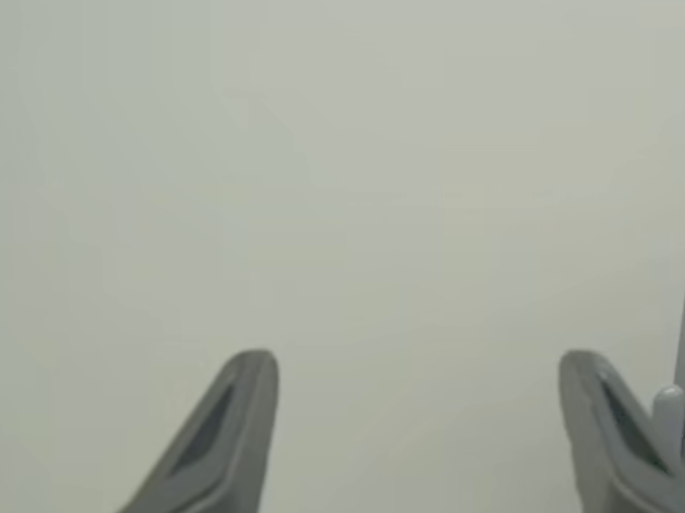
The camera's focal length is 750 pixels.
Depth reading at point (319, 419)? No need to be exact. 717 millimeters
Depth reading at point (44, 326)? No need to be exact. 636 millimeters
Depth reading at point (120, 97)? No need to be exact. 605 millimeters
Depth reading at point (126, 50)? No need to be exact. 598 millimeters
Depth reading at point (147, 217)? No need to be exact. 632 millimeters
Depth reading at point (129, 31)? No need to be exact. 596 millimeters
